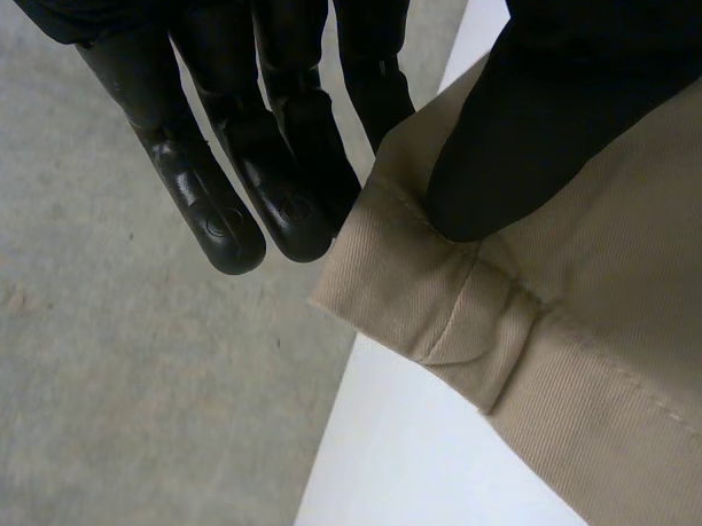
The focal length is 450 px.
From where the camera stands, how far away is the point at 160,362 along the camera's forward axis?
56.6 cm

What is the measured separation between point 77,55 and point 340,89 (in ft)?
1.067

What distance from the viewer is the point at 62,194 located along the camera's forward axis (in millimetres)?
537

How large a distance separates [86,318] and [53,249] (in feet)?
0.296

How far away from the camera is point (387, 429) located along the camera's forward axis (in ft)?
1.422

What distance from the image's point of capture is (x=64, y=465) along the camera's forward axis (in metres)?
0.539

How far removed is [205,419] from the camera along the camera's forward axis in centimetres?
58.0

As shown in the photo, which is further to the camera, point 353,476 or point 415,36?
point 415,36

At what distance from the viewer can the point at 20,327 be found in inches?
20.71

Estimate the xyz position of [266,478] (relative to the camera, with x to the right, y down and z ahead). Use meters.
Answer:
(-0.113, 0.290, 0.600)

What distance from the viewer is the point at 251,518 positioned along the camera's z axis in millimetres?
596

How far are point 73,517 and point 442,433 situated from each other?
0.488m

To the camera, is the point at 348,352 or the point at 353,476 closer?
the point at 353,476

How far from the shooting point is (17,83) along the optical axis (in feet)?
1.720

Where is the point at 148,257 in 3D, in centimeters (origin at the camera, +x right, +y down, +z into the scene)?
(-25.3, -0.7, 56.2)

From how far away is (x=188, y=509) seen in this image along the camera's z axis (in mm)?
575

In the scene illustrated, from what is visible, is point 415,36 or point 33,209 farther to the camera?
point 415,36

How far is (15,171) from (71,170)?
5.8cm

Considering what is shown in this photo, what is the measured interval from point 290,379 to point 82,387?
25.3cm

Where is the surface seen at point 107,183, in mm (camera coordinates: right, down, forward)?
(-298, -97, 549)

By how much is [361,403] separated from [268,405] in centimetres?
14.9
